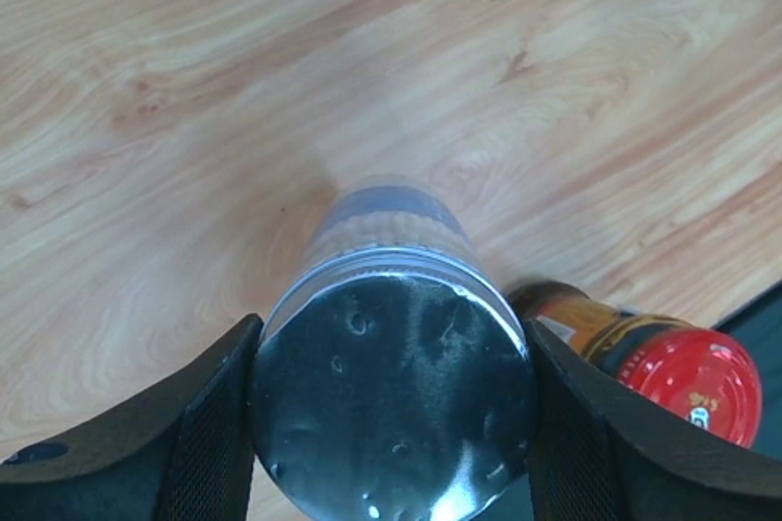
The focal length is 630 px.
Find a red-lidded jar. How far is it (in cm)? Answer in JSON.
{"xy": [690, 370], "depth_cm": 23.4}
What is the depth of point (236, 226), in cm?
31.9
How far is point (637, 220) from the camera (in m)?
0.377
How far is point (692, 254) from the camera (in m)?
0.390
